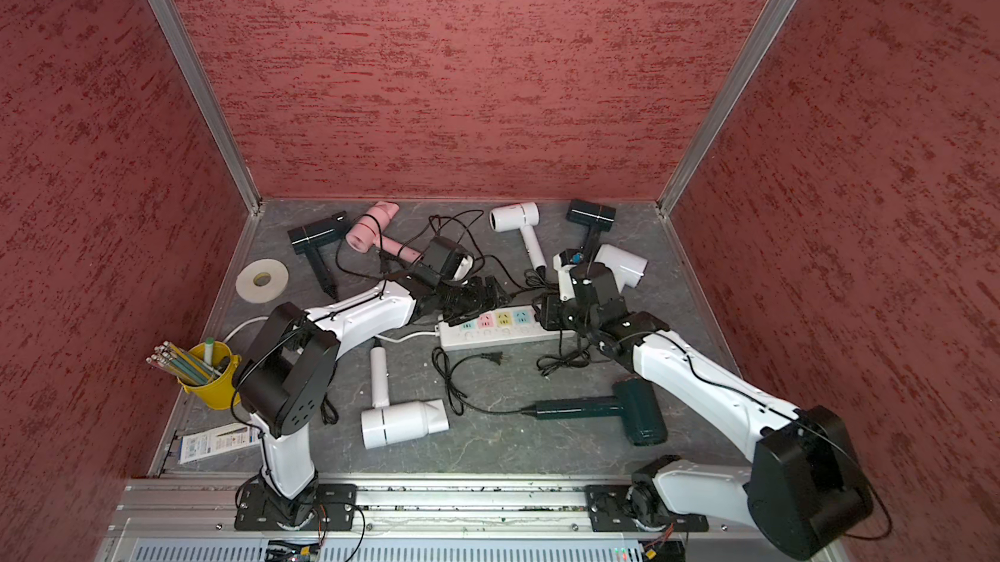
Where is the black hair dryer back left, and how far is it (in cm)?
(309, 238), 107.4 cm
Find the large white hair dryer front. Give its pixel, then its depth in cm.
(387, 422), 77.8 cm
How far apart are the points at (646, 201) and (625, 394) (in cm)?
62.2
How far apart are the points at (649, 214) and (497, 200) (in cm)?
42.7
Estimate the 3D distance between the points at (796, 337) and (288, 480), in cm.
92.6
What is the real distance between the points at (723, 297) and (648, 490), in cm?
57.1
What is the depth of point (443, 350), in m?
0.93
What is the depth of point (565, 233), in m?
1.17
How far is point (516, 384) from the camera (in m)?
0.90
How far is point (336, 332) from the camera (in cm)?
51.3
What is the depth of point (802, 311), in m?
0.81
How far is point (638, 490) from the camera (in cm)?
66.8
